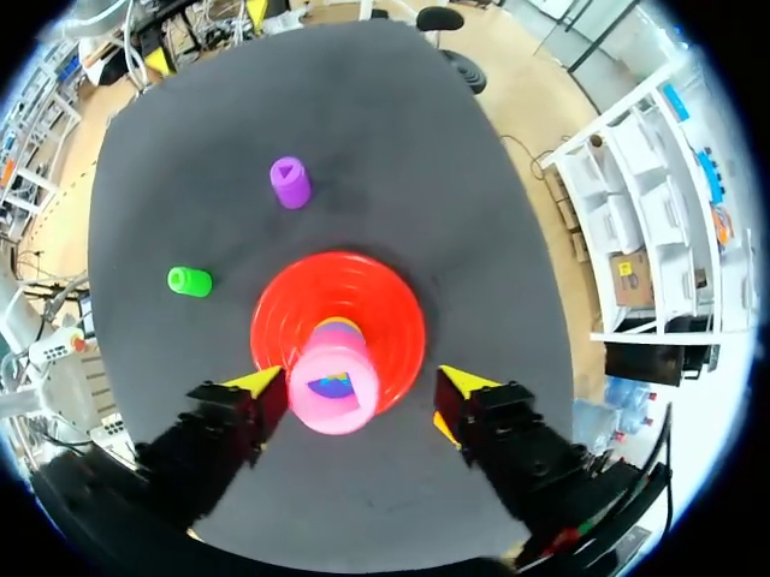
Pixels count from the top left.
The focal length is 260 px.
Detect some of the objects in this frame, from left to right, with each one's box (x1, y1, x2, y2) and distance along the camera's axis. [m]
1. green cylinder: [167, 267, 213, 298]; 0.190 m
2. red plate: [250, 251, 426, 414]; 0.228 m
3. purple cylinder: [270, 156, 312, 209]; 0.207 m
4. pink cup: [288, 317, 379, 435]; 0.092 m
5. cardboard box: [543, 167, 569, 202]; 1.143 m
6. cardboard box: [557, 198, 580, 231]; 1.108 m
7. cardboard box: [571, 232, 590, 263]; 1.080 m

